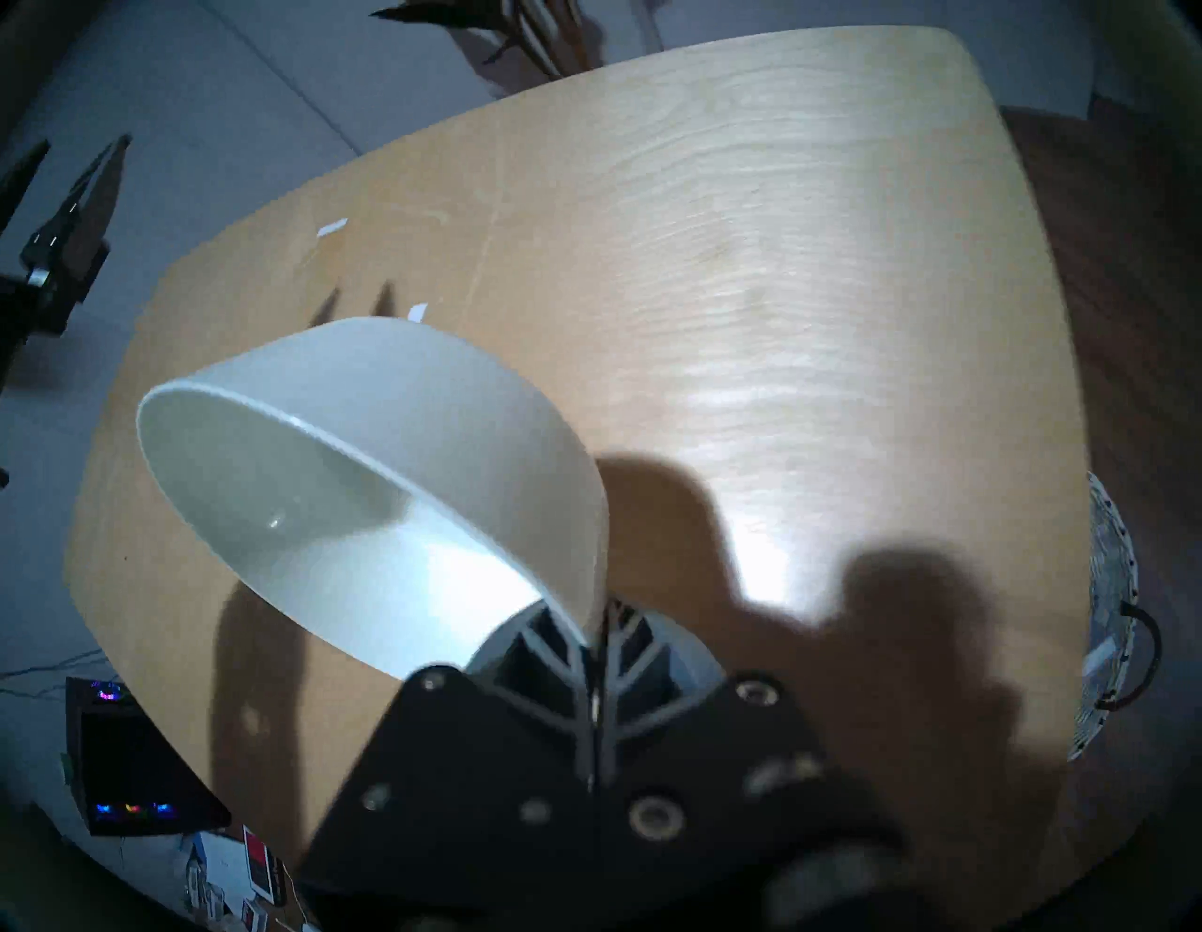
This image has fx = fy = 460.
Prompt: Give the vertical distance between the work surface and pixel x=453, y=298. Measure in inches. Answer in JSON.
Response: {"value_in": 0.0}

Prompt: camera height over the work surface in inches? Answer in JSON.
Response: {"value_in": 7.5}

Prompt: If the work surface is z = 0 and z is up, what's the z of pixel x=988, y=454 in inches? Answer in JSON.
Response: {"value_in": 0.0}

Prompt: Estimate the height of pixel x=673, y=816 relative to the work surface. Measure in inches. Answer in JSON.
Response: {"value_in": 5.1}

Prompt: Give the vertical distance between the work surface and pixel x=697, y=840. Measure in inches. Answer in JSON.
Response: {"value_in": 5.1}

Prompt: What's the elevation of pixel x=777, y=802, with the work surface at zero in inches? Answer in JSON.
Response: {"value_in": 4.8}

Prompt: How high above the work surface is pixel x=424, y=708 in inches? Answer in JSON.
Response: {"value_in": 5.1}

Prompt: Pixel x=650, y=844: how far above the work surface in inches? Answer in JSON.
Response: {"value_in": 5.2}

